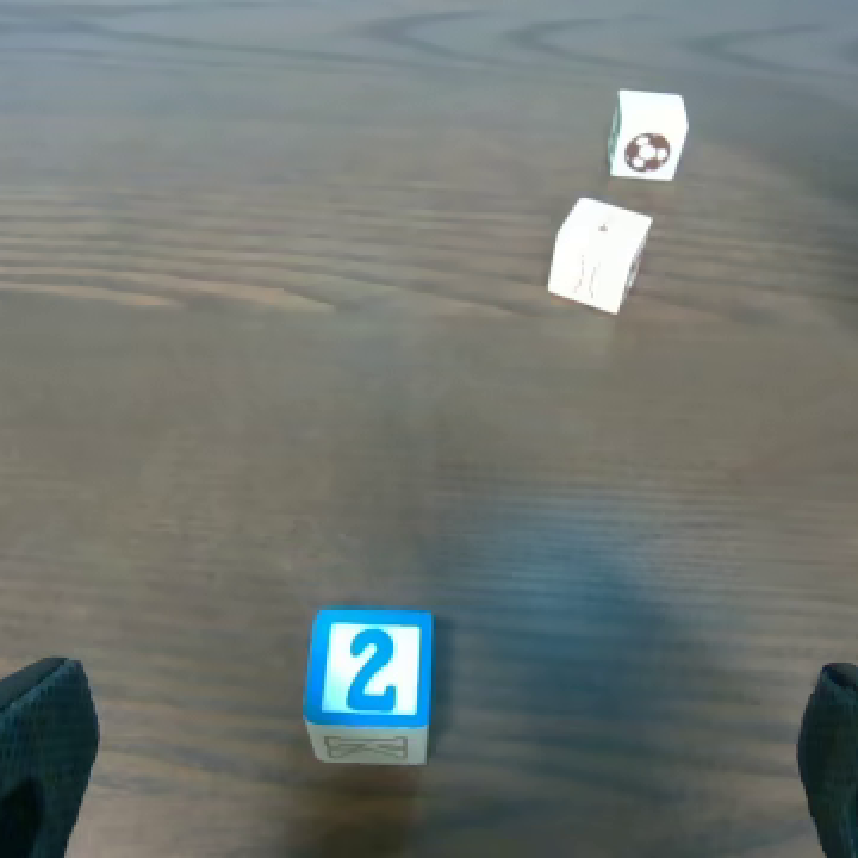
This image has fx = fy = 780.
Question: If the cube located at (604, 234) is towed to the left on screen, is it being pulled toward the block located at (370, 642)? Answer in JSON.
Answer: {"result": "yes"}

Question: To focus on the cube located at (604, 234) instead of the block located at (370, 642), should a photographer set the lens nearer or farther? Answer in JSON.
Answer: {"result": "farther"}

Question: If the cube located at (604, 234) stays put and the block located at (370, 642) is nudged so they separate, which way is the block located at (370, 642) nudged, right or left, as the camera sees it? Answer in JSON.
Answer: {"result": "left"}

